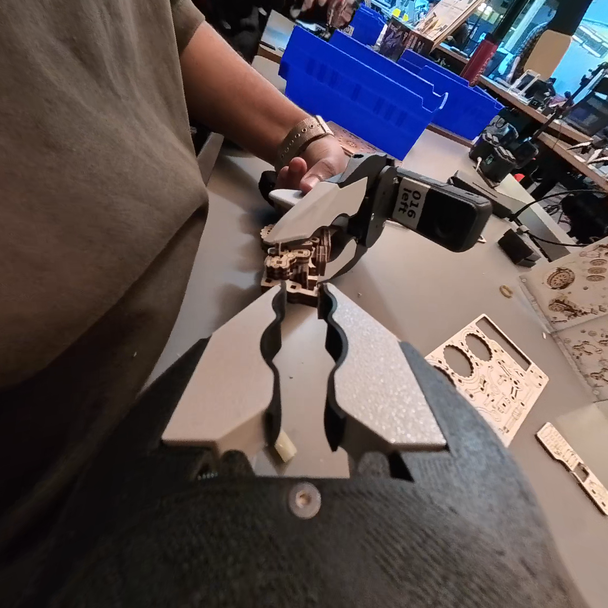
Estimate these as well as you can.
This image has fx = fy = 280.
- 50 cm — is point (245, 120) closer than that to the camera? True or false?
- true
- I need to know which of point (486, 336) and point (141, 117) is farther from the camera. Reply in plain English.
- Point (486, 336) is the more distant one.
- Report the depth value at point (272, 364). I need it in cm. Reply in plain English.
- It's roughly 17.9 cm from the lens.
